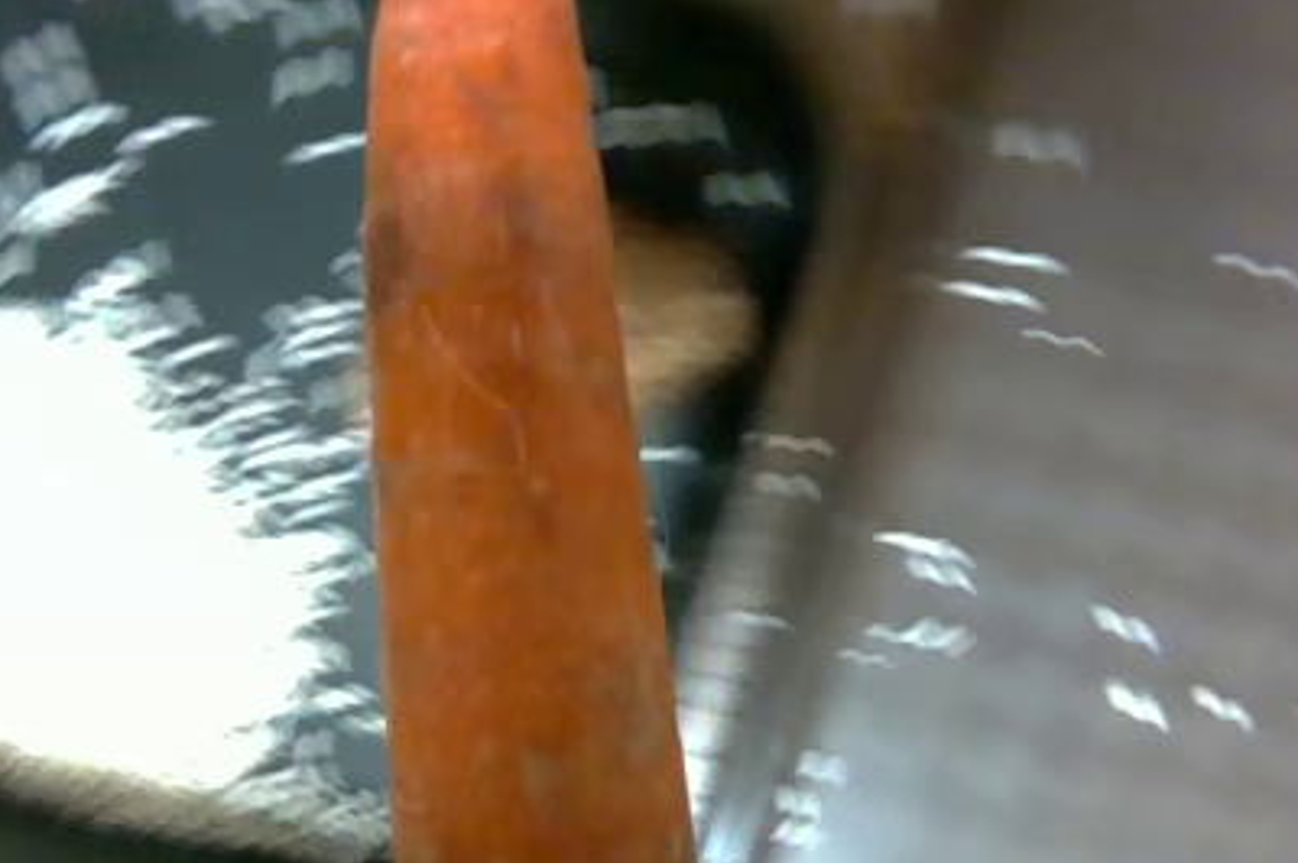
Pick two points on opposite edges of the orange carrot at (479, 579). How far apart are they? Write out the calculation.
Physical span ≈ 2.1 cm
Edges: (384, 585), (653, 570)
Span in the image = sqrt((653 - 384)^2 + (585 - 570)^2) = 269 px
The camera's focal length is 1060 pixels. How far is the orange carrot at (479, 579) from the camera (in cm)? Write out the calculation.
Depth = focal length * physical span / span in the image = 1060 * 2.1 / 269 = 8.3 cm
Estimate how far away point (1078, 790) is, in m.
0.21
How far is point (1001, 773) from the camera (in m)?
0.21
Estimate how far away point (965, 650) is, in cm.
20.3
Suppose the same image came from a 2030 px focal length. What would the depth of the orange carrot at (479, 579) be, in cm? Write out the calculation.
Depth = focal length * physical span / span in the image = 2030 * 2.1 / 269 = 15.8 cm
